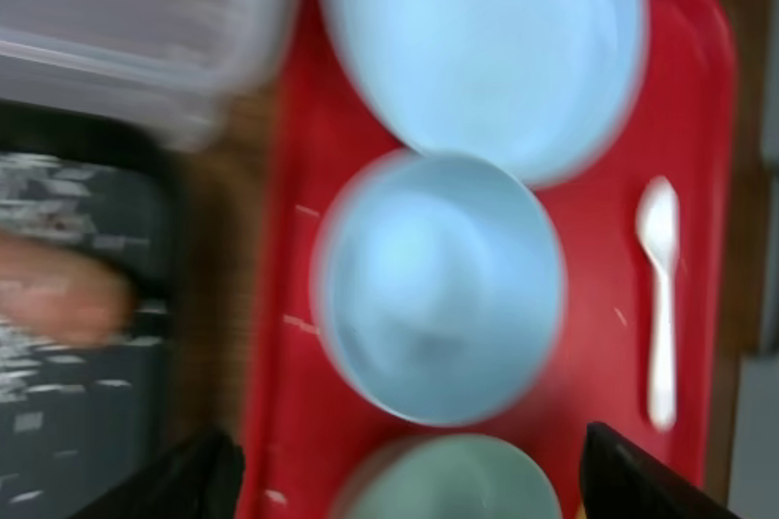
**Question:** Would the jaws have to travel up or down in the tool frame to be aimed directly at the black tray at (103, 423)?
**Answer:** down

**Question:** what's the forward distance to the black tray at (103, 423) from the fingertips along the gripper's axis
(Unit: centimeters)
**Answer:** 8.9

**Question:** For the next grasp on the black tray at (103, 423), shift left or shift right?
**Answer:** left

